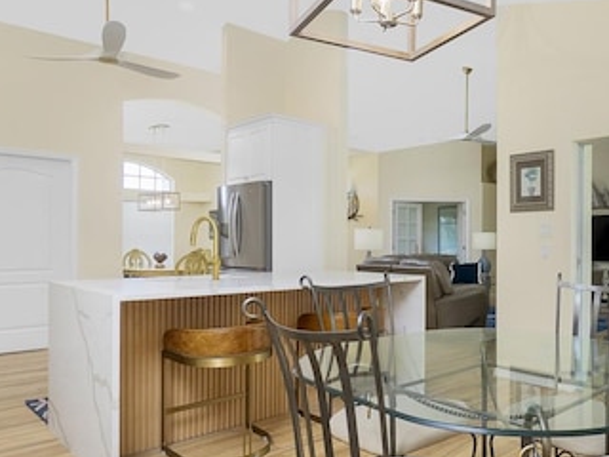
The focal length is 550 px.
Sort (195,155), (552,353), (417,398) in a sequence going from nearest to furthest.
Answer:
(417,398), (552,353), (195,155)

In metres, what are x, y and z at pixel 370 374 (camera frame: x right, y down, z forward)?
(0.24, 0.52, 1.94)

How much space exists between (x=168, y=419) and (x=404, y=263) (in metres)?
4.27

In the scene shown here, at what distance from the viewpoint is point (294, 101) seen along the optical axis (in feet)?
18.0

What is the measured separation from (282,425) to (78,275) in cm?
363

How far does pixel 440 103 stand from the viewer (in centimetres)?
771

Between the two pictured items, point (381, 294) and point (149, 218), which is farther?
point (149, 218)

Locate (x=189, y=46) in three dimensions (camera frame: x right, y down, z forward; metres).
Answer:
(-1.19, -1.99, 6.52)

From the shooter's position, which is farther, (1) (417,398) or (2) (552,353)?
(2) (552,353)

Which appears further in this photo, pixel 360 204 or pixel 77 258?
pixel 360 204

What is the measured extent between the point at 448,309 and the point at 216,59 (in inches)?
157

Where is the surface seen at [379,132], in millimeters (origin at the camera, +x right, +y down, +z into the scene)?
(1292, -1590, 9137)

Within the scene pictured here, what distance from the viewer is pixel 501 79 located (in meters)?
4.42

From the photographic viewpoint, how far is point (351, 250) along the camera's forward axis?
10341 mm

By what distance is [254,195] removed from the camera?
477cm

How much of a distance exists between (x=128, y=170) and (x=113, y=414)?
8.71 metres

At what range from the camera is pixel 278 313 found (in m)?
3.48

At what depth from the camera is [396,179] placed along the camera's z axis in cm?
1044

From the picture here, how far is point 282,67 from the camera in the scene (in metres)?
5.54

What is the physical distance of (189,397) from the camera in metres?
3.17

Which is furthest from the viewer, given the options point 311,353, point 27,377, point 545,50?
point 27,377

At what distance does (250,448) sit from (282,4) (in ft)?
11.4

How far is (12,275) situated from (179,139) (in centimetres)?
408
